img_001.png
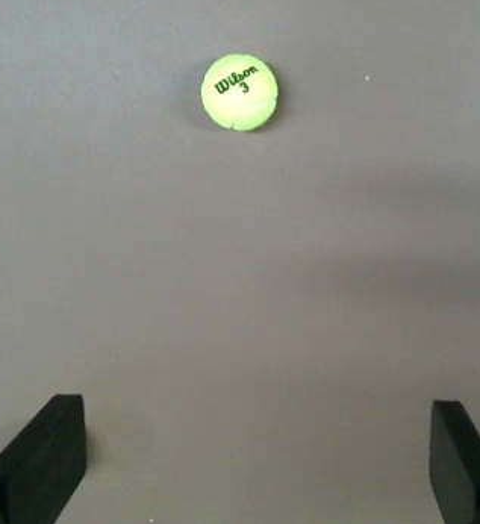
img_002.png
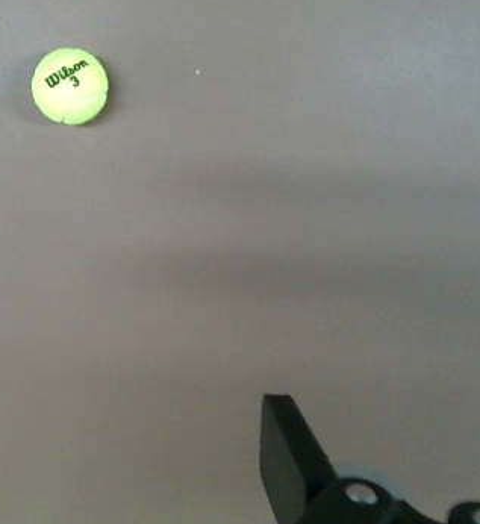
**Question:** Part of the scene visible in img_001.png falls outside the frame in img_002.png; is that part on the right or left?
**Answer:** left

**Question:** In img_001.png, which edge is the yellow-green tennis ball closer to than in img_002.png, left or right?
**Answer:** right

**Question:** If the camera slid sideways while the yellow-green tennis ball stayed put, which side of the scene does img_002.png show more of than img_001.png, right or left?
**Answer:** right

